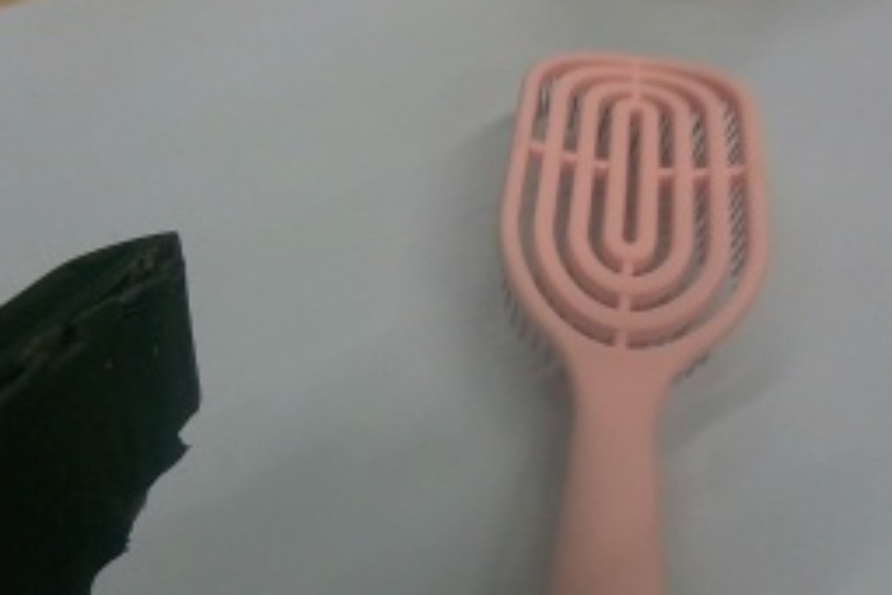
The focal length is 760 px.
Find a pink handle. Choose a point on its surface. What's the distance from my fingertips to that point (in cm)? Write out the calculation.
Where the fingertips would meet: pixel (565, 282), depth ≈ 11.2 cm
Pink handle: pixel (606, 579), depth ≈ 15.9 cm
Forward = object depth − fingertip depth = 15.9 − 11.2 = 4.7 cm
Right of the fingertips ≈ 1.3 cm
Down from the fingertips ≈ 6.5 cm
Straight-line distance = √(forward² + right² + down²) = √(4.7² + 1.3² + 6.5²) = 8.1 cm
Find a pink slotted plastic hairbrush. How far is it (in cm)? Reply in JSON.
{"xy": [634, 197], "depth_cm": 21.3}
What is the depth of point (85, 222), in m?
0.251
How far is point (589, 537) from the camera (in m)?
0.165
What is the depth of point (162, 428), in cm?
7.8
